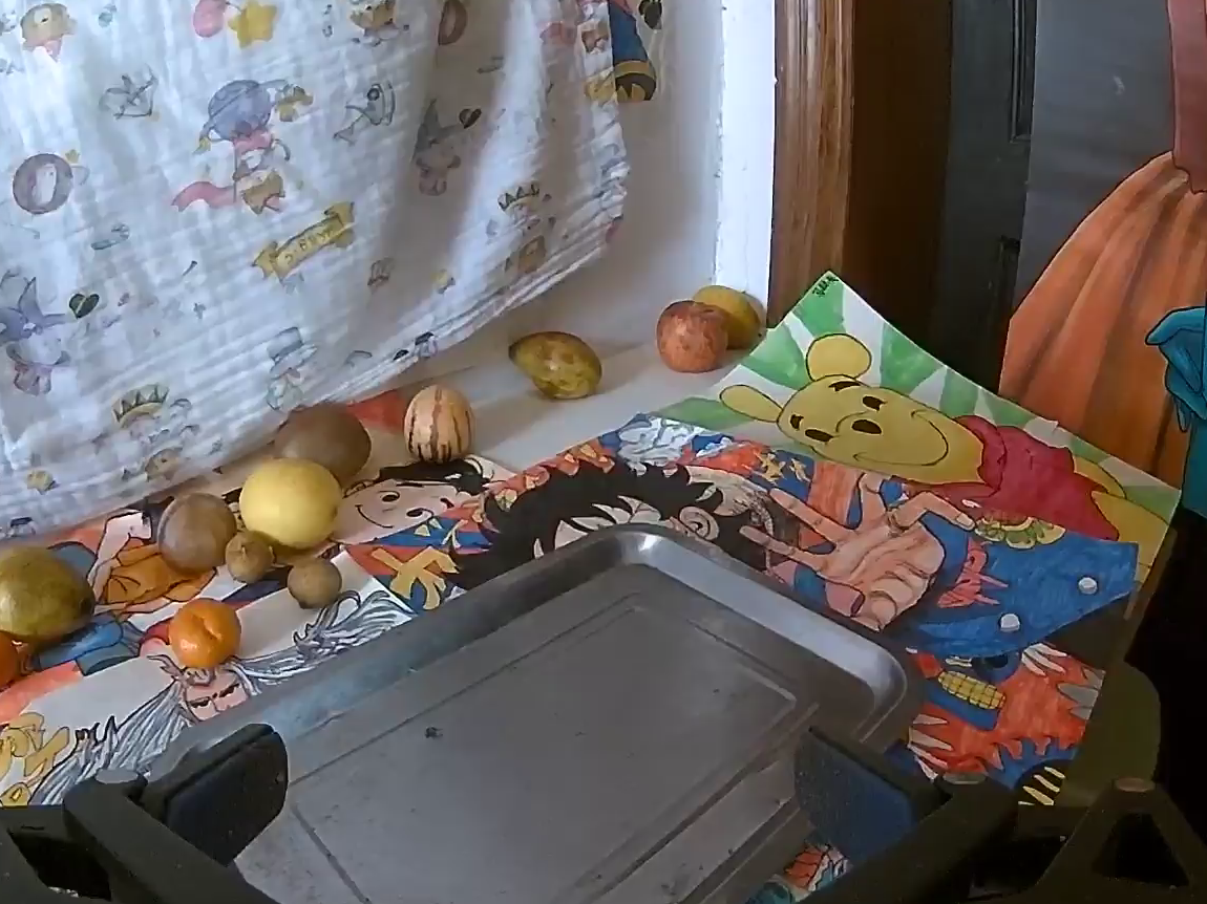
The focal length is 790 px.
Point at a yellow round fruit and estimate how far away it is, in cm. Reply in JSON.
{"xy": [289, 498], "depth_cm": 43.9}
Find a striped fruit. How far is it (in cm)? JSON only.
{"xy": [440, 418], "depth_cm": 52.9}
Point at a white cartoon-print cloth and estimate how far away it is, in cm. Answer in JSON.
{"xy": [90, 153], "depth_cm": 34.5}
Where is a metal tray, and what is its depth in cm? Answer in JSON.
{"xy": [563, 754], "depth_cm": 32.6}
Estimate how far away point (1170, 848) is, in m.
0.060
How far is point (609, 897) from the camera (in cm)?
26.6
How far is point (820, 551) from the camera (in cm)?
43.7
